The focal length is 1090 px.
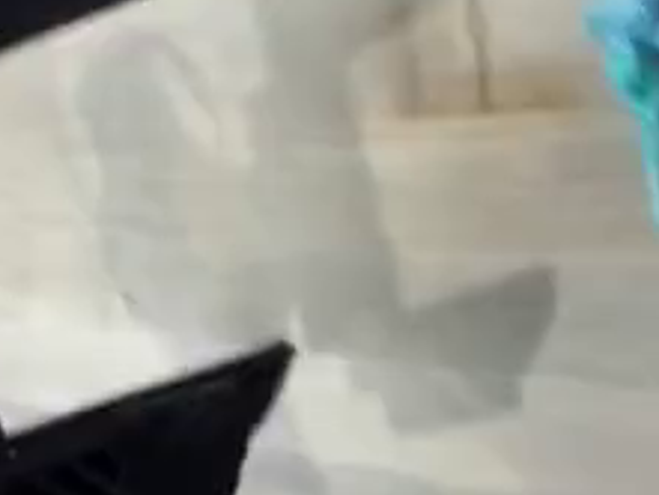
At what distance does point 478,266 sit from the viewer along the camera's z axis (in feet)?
1.279

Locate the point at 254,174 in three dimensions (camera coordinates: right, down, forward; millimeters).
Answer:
(-29, -30, 465)

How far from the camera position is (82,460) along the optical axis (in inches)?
6.28

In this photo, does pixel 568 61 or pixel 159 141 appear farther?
pixel 159 141

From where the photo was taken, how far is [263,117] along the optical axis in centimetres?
45.7

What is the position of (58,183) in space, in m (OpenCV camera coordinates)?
(-0.130, -0.030, 0.562)

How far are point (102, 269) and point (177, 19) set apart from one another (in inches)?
5.15

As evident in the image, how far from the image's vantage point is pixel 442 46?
0.390 metres

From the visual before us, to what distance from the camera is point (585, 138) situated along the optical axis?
353mm

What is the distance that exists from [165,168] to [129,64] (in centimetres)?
5.0

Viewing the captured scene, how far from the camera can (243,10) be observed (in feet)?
1.502

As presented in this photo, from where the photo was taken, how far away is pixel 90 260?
0.551 metres

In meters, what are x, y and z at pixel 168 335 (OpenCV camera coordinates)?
(-0.073, 0.041, 0.518)

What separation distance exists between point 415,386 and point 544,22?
5.69 inches

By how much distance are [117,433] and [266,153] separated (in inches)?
11.79

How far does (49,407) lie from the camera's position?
23.28 inches

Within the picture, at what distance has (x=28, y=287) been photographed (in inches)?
23.27

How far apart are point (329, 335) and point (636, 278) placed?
14.3cm

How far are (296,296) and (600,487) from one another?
0.154m
